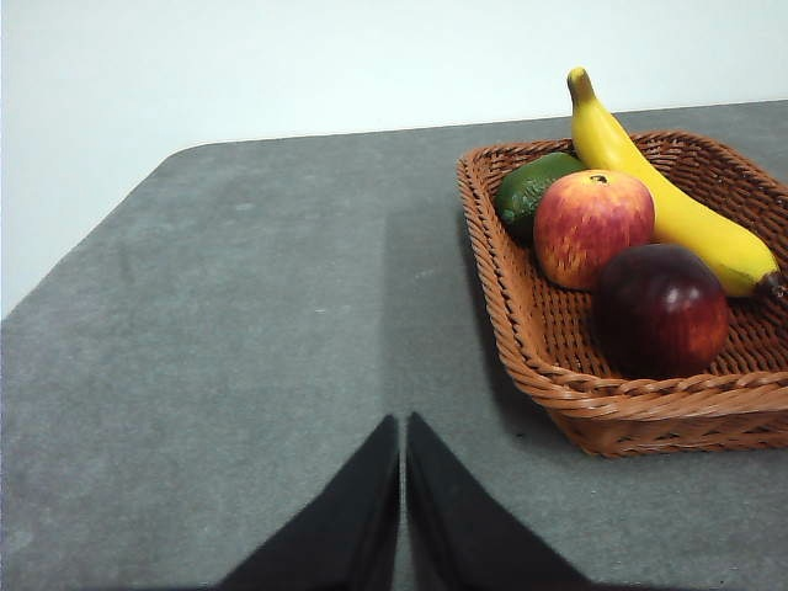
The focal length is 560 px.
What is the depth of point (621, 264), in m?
0.281
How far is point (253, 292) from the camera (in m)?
0.399
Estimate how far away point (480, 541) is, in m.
0.075
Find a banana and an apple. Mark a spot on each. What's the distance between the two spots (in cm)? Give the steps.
Banana: pixel (734, 253), depth ≈ 30.9 cm
Apple: pixel (595, 212), depth ≈ 31.4 cm
Offset across the image ≈ 7.8 cm
Depth offset = 31.4 - 30.9 = 0.5 cm
Total distance = √(offset across the image² + depth offset²) = √(7.8² + 0.5²) = 7.8 cm
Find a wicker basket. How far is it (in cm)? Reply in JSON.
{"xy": [731, 406], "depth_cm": 20.2}
